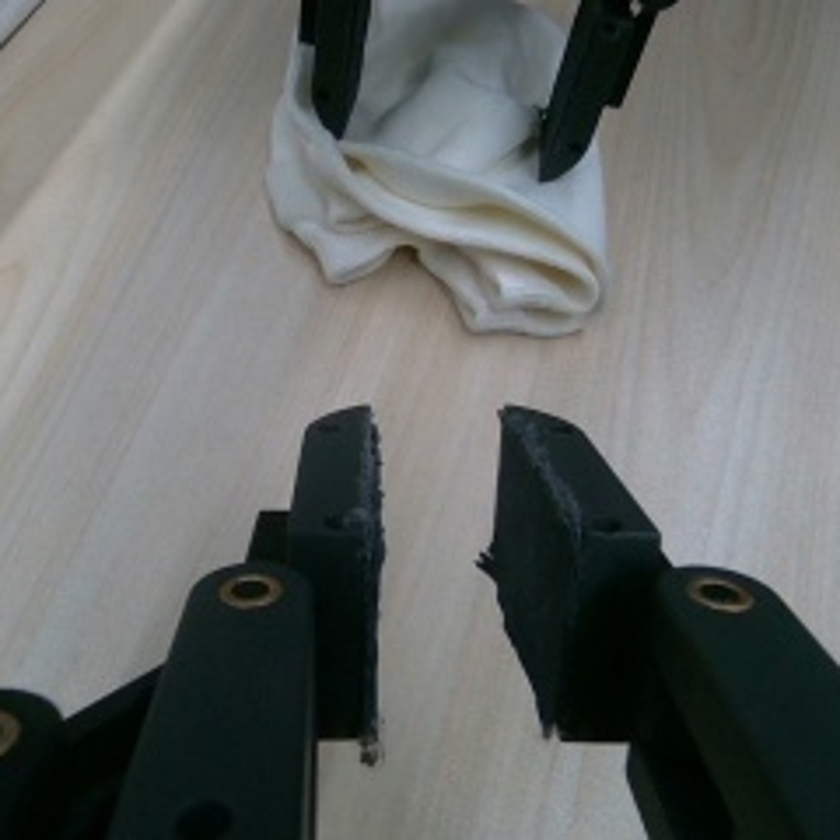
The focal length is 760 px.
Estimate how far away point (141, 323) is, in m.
0.185
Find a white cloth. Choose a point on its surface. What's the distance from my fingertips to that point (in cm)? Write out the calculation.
Where the fingertips would meet: pixel (436, 470), depth ≈ 11.4 cm
White cloth: pixel (425, 183), depth ≈ 17.8 cm
Ahead = object depth − fingertip depth = 17.8 − 11.4 = 6.4 cm
Right of the fingertips ≈ 0.3 cm
Down from the fingertips ≈ -6.3 cm
Straight-line distance = √(ahead² + right² + down²) = √(6.4² + 0.3² + (-6.3)²) = 9.0 cm
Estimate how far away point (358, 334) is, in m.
0.187
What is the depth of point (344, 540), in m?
0.073
